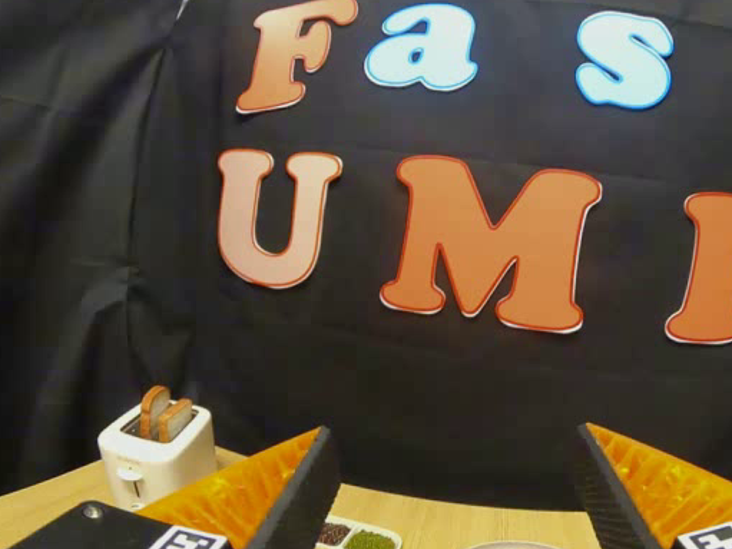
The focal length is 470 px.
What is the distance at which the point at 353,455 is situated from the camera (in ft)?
3.047

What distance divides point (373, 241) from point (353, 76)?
39.1 cm

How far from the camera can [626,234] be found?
702 millimetres

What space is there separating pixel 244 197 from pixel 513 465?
829 millimetres

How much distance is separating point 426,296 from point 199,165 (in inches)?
25.18

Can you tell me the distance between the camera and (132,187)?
1.085 m

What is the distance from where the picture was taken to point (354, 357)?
90.9cm

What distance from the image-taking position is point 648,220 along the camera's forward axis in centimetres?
68.6

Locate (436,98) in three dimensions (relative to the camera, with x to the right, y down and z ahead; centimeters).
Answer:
(12.2, -37.7, 81.5)

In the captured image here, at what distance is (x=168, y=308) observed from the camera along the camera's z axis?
43.36 inches

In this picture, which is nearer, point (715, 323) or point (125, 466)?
point (125, 466)

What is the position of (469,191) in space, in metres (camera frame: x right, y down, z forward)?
(0.178, -0.166, 0.793)

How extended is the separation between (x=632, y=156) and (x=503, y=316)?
39.5cm

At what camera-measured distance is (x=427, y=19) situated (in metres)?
0.820

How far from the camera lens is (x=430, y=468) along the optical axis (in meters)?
0.865

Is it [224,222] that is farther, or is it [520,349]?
[224,222]

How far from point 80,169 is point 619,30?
1229mm

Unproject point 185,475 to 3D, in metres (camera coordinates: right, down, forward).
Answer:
(-0.272, 0.328, 0.584)

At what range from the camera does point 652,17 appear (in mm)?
651

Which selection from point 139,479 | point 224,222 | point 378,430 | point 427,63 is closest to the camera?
point 139,479

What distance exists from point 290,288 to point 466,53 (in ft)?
2.093

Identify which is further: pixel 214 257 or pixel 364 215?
pixel 214 257

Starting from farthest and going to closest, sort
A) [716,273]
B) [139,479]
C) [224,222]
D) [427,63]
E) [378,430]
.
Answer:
[224,222]
[378,430]
[427,63]
[716,273]
[139,479]
